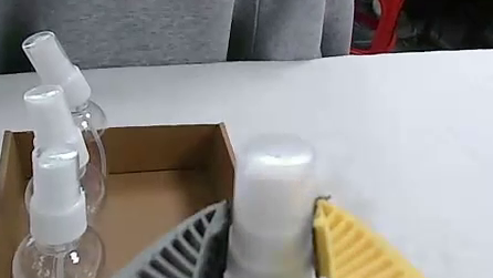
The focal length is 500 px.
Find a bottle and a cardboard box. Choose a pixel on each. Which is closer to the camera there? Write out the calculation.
Bottle: pixel (58, 258), depth ≈ 24.0 cm
Cardboard box: pixel (168, 172), depth ≈ 42.3 cm
Depths: 24.0 < 42.3
Closer: bottle
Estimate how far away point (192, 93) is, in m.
0.52
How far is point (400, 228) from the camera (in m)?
0.43
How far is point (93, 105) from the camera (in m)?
0.32
